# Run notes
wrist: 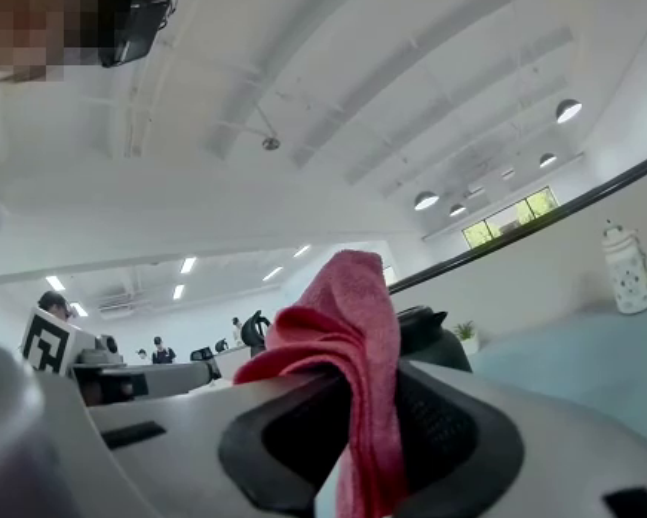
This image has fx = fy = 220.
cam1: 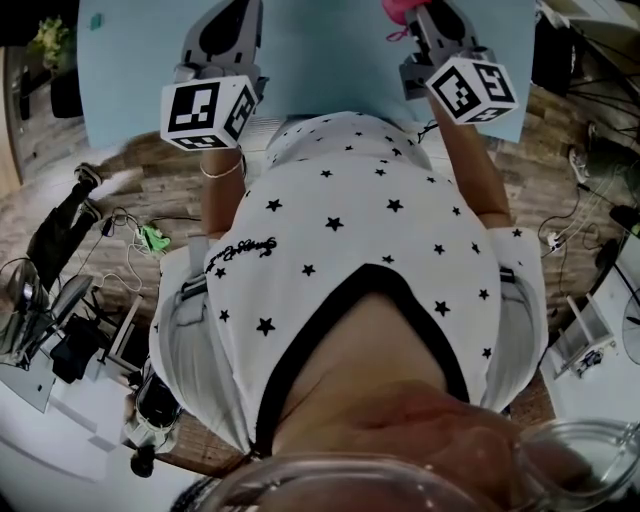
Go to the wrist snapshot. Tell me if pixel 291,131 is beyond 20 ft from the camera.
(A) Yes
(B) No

B

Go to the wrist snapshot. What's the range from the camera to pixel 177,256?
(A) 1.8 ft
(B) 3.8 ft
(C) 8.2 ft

C

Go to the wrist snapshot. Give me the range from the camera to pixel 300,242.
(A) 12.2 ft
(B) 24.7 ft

A

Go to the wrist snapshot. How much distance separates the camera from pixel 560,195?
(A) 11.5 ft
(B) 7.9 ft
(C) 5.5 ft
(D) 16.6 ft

A

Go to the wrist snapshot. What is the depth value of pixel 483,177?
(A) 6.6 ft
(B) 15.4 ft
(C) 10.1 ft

B

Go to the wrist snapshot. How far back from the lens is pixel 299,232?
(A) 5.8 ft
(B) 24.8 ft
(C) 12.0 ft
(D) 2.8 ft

C

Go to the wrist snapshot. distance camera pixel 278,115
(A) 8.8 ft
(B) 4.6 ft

A

